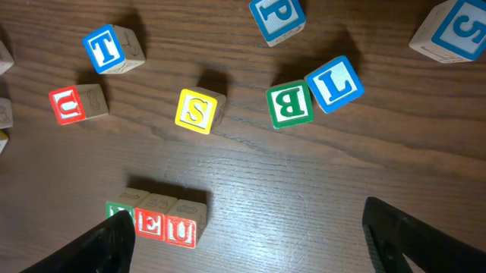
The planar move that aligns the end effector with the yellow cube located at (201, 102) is 3.1 cm to the left and 1.5 cm up.
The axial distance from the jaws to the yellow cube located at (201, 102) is 11.1 cm.
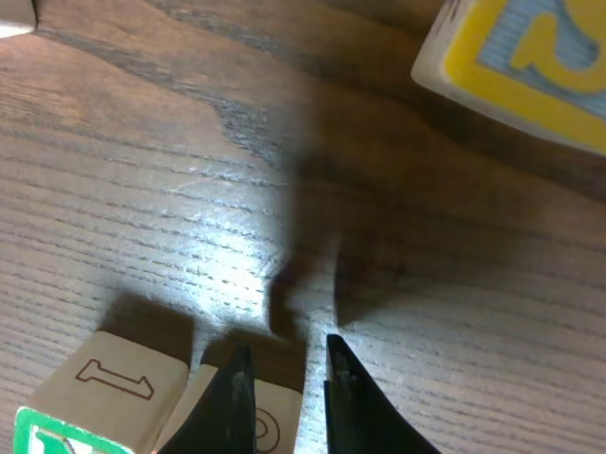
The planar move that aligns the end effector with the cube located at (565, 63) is 3.8 cm to the right and 6.7 cm up.
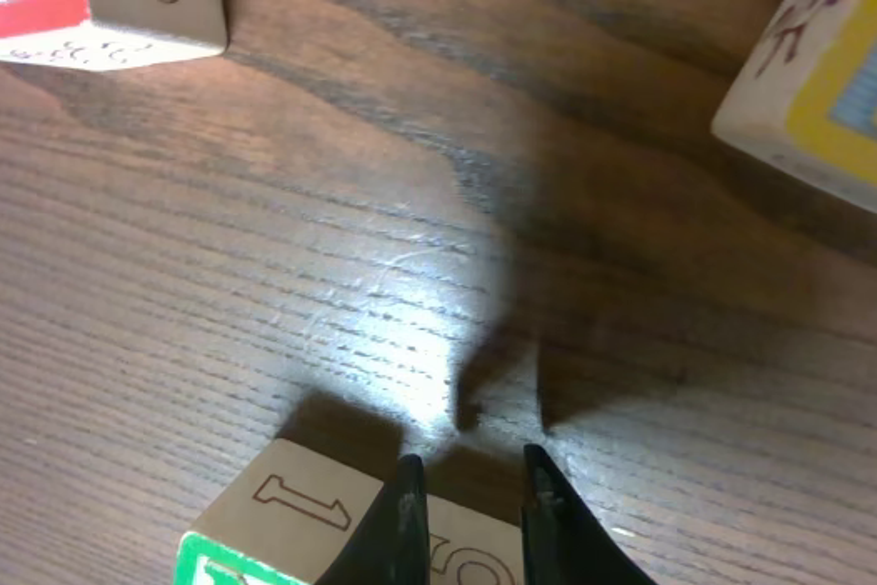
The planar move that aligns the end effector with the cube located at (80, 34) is 5.1 cm to the left and 7.3 cm up.
